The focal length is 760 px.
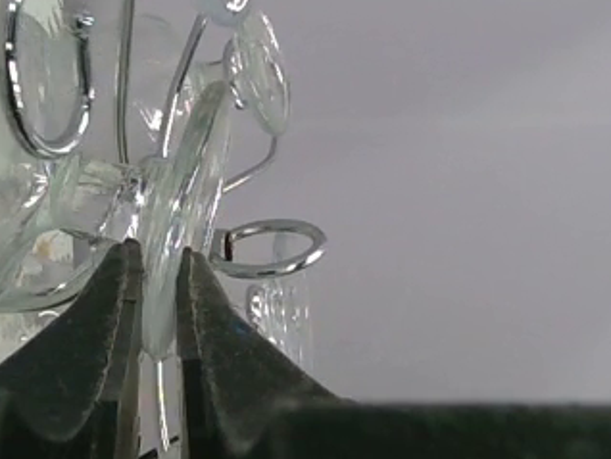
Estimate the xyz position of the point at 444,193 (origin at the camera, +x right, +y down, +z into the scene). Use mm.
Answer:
(139, -39, 811)

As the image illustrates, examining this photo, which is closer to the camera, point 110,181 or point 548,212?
point 110,181

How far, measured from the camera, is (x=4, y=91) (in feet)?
0.414

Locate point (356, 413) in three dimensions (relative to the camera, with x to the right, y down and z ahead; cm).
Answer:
(0.2, 0.8, 3.5)

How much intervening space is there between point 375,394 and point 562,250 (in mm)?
240

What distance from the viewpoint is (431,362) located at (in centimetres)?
82.5

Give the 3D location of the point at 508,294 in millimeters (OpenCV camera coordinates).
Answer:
(196, 63, 801)

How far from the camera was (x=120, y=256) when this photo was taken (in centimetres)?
12.8

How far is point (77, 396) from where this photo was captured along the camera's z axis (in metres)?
0.073

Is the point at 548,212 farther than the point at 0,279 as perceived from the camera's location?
Yes

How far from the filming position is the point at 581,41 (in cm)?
78.2

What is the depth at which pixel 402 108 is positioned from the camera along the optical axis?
2.683 ft

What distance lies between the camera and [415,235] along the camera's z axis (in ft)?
2.690

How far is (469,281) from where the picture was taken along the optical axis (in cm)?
80.9

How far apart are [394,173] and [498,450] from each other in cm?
79.4

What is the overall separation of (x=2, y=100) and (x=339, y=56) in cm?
73.0

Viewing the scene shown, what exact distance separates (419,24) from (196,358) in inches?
30.46

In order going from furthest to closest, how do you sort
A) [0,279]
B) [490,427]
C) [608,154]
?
[608,154] > [0,279] > [490,427]

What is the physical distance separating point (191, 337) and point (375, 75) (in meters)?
0.756

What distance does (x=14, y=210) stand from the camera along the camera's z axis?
132 mm

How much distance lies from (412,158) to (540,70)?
0.495ft

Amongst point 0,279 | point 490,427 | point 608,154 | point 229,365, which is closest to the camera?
point 490,427
